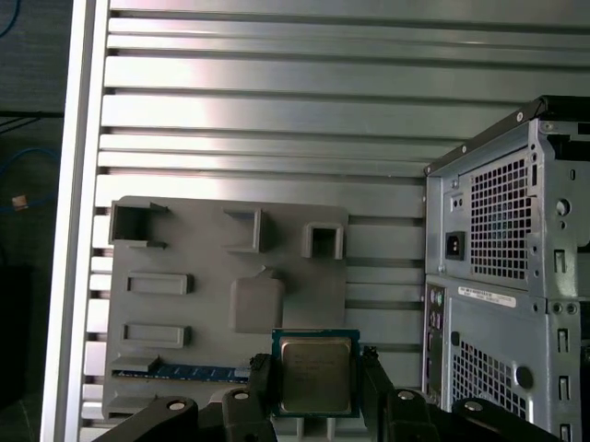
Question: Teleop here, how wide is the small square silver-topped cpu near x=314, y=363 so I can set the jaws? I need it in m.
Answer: ~0.028 meters.

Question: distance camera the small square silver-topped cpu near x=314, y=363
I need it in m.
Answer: ~0.152 meters.

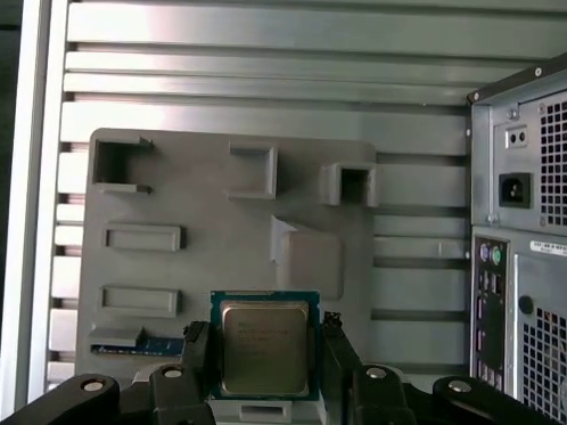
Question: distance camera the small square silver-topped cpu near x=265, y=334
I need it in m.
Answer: ~0.151 meters.

